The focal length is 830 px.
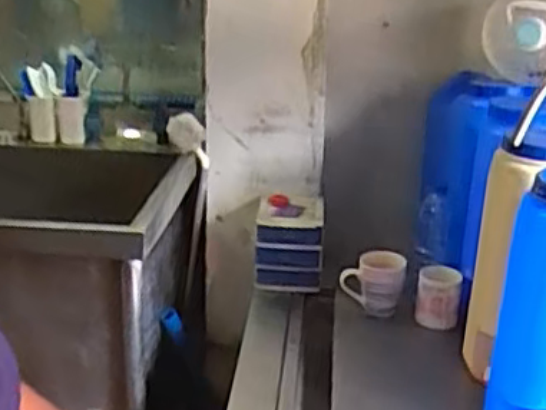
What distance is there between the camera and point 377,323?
1535 mm

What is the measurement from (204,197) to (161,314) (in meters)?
0.276

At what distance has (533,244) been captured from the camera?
106.5 cm

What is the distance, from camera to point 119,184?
1789 millimetres

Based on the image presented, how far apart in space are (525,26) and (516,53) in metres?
0.153

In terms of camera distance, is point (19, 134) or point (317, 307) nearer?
point (317, 307)

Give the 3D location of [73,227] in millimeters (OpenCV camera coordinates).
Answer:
(-326, 36, 1335)

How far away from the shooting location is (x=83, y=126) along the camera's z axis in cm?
179.9

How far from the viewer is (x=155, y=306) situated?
160.9 cm

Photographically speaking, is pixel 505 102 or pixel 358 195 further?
pixel 358 195

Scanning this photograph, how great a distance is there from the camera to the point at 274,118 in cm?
172.4

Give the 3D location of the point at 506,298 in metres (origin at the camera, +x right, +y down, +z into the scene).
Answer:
(0.315, 0.127, 1.133)

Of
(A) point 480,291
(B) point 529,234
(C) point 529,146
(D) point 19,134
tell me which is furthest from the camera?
(D) point 19,134

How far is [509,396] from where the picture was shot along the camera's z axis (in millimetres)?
1156

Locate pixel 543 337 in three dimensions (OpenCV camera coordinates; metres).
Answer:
(0.353, 0.173, 1.097)

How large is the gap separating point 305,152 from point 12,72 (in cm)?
68.9

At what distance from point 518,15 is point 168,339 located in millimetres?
903

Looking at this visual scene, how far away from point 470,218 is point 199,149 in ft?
1.869

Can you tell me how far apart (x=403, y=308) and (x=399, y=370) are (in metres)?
0.111

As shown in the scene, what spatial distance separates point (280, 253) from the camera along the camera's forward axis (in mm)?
1633

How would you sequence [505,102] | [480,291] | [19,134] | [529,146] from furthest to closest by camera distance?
[19,134] > [505,102] > [480,291] > [529,146]

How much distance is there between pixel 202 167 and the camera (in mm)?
1739

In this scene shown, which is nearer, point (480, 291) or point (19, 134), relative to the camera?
point (480, 291)
